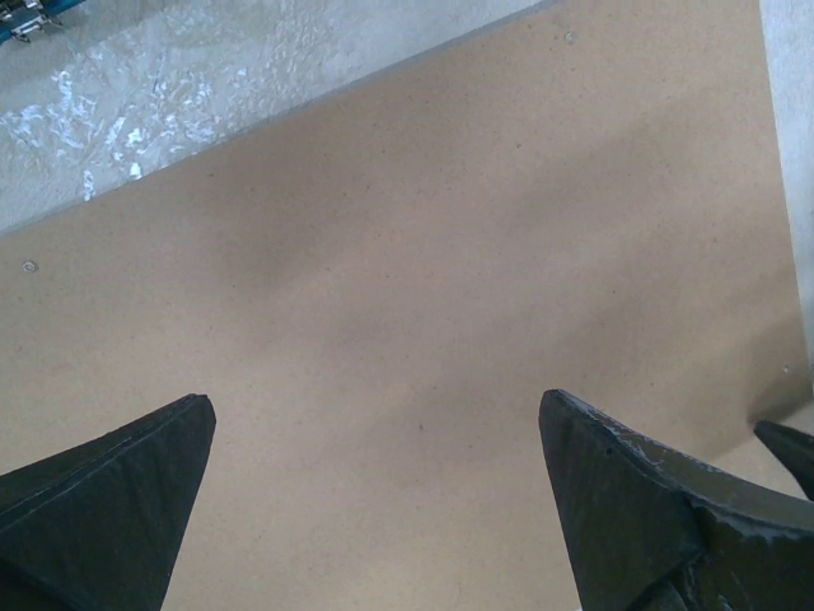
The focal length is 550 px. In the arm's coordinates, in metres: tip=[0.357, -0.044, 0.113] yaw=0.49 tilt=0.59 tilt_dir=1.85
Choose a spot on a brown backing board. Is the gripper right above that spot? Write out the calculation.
Brown backing board: at (496, 234)
Going straight down, the gripper lands at: (355, 311)
Offset right in the image ~ 0.063 m
Offset up in the image ~ 0.033 m
Image right, in the arm's axes = (cos(yaw), sin(yaw)) = (cos(0.49), sin(0.49)) = (0.882, 0.471)
Image up, in the arm's axes = (-sin(yaw), cos(yaw)) = (-0.471, 0.882)
Move = offset right * image right + offset up * image up = 0.063 * (0.882, 0.471) + 0.033 * (-0.471, 0.882) = (0.040, 0.059) m
Goal = tip + move = (0.357, -0.044) + (0.040, 0.059) = (0.397, 0.015) m
Length of the move = sqrt(0.040**2 + 0.059**2) = 0.071 m
Lined up (within 0.02 m)? 0.071 >= 0.02, so no
